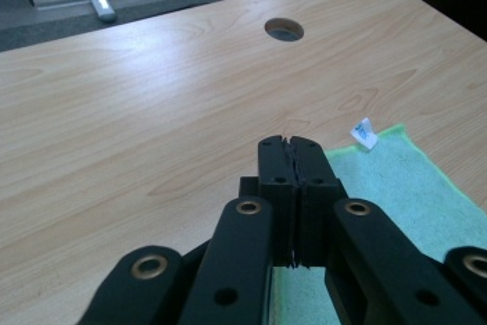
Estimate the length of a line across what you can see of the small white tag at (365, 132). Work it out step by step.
Physical size ≈ 2.4 cm
Endpoints: (358, 125), (375, 142)
Size in the image = √((375 - 358)² + (142 - 125)²) = 24 px
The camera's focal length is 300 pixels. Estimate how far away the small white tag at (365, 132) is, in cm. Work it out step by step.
Depth = focal length · physical size / size in the image = 300 · 2.4 / 24 = 30.0 cm
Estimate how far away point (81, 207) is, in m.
0.212
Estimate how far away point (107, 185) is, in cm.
22.3
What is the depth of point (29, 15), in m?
1.234
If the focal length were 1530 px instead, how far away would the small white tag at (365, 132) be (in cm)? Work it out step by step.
Depth = focal length · physical size / size in the image = 1530 · 2.4 / 24 = 153.0 cm
